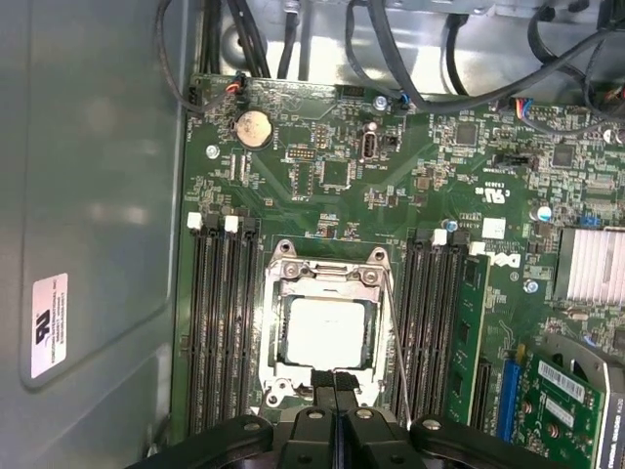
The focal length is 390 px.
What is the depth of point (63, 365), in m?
0.132
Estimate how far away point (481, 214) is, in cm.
22.9
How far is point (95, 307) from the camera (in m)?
0.148
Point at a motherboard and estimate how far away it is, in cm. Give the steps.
Position in the image: (365, 234)
Endpoints: (398, 416), (400, 100)
Size in the image = sqrt((400 - 398)**2 + (416 - 100)**2) = 316 px
Actual size ~ 18.7 cm
Distance from the camera = focal length * actual size / size in the image = 390 * 18.7 / 316 = 23.1 cm
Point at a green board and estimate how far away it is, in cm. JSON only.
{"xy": [307, 186], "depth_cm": 22.8}
